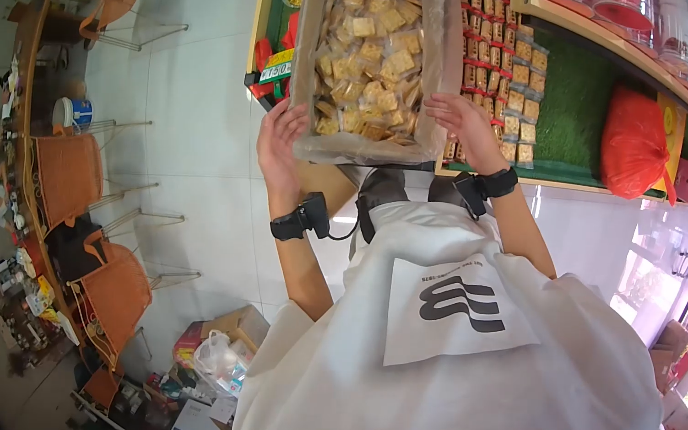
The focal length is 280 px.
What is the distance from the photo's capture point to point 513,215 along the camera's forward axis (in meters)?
0.35

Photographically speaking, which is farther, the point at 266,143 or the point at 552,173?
the point at 552,173

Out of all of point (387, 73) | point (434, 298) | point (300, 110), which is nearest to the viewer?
point (434, 298)

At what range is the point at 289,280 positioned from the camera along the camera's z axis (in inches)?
17.07

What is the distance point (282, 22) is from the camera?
68.8cm

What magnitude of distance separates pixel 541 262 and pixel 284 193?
0.40m

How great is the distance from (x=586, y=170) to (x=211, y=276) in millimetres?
2054

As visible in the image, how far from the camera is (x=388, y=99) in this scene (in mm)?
652

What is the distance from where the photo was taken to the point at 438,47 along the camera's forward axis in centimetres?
46.3

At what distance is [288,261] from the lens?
430 mm

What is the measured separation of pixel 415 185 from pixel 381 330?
3.638ft

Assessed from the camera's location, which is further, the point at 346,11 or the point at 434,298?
the point at 346,11

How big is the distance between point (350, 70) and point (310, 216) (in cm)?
39.6

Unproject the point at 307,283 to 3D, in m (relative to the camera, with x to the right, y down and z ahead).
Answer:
(-0.058, 0.108, 0.434)

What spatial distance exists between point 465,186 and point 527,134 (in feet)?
1.57

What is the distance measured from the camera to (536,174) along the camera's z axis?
693 mm

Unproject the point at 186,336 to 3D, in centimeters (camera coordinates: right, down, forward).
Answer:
(-113.4, 87.7, 164.0)

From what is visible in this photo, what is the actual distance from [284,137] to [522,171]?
0.68 m

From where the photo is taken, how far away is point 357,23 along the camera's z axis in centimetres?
57.5

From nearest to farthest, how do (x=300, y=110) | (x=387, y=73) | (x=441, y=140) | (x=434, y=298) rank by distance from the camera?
(x=434, y=298) → (x=300, y=110) → (x=441, y=140) → (x=387, y=73)

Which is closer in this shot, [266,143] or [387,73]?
[266,143]

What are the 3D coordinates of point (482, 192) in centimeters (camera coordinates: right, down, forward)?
(20.8, -3.2, 38.5)

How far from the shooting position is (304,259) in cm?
43.3
